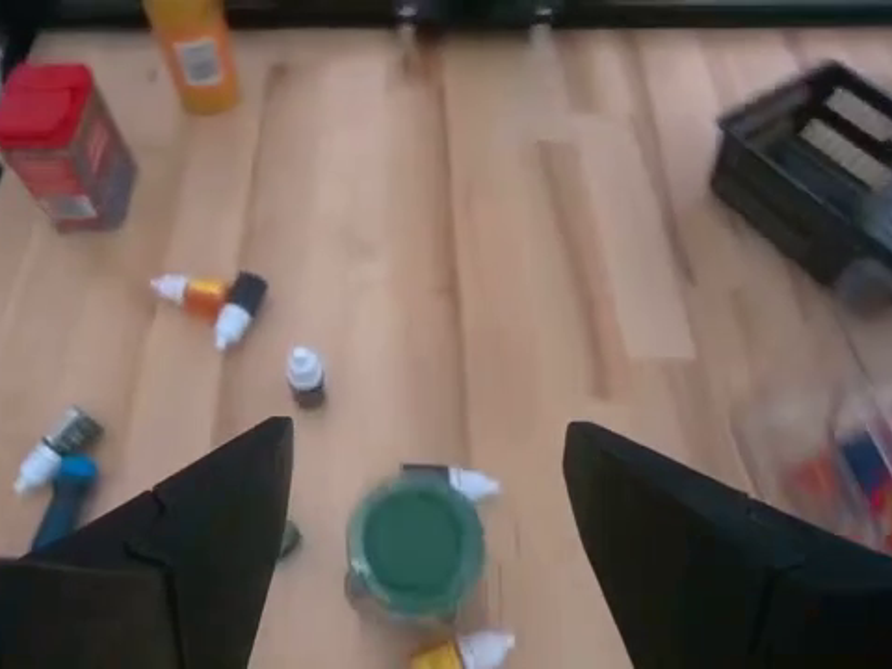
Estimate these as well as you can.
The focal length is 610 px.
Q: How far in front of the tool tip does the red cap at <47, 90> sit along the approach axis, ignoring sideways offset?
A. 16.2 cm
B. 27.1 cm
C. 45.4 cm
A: B. 27.1 cm
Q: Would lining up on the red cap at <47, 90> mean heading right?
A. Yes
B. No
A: B. No
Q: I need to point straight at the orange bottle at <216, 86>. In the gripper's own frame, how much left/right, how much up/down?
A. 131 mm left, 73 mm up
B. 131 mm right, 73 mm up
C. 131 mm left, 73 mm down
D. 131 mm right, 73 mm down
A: A. 131 mm left, 73 mm up
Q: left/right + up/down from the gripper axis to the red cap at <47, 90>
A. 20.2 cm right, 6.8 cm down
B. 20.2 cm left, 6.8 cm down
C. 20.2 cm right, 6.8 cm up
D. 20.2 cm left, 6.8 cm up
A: D. 20.2 cm left, 6.8 cm up
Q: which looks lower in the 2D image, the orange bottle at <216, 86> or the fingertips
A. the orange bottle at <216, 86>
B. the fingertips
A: B. the fingertips
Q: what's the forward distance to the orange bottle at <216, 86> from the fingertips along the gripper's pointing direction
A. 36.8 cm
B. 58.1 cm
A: A. 36.8 cm
